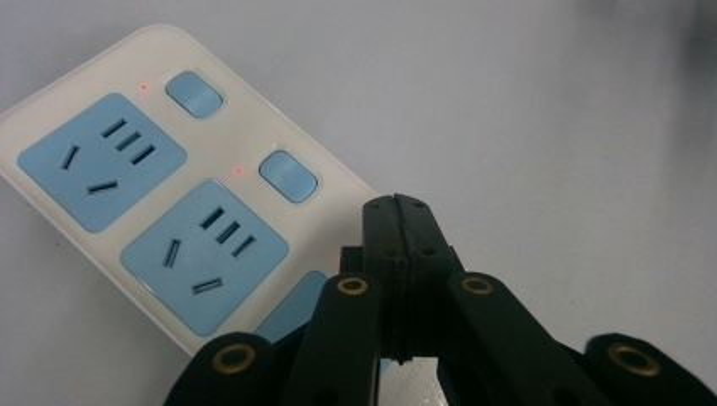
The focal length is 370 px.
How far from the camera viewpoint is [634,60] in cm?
20.2

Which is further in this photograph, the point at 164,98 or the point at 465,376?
the point at 164,98

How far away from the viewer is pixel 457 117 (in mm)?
170

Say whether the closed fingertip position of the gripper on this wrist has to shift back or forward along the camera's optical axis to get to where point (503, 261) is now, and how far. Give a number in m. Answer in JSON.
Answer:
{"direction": "forward", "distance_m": 0.036}

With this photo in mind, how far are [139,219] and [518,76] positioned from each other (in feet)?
0.581

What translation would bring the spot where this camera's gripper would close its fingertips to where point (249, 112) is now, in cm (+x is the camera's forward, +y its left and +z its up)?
(0.8, 4.6, 3.7)

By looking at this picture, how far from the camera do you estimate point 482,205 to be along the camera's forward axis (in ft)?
0.514

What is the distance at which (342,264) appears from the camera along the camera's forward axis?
0.317 feet

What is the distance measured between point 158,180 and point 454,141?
0.119m

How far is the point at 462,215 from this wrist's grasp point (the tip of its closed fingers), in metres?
0.052

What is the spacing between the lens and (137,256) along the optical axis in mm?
100

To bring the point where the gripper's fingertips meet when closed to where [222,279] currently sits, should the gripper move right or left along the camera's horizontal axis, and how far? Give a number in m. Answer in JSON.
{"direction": "left", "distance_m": 0.048}

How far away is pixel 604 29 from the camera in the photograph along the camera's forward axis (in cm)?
20.6

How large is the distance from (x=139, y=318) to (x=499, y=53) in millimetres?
197

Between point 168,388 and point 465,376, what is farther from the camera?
point 168,388

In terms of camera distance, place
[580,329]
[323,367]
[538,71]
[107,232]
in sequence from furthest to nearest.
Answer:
[538,71]
[580,329]
[107,232]
[323,367]

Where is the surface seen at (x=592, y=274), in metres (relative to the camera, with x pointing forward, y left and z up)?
(0.154, -0.099, -0.030)

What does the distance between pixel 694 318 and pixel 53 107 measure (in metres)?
0.252

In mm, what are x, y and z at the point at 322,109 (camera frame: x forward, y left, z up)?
(159, 16, 41)

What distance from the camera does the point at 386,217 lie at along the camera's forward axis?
0.092 m

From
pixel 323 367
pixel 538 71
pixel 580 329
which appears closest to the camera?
pixel 323 367

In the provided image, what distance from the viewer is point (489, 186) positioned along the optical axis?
160 millimetres

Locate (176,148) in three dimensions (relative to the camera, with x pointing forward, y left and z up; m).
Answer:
(0.112, 0.056, 0.017)

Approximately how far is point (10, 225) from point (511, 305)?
0.157 m

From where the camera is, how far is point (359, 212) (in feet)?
0.383

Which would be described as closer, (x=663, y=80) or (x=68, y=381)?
(x=68, y=381)

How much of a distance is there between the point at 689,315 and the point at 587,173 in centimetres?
7.2
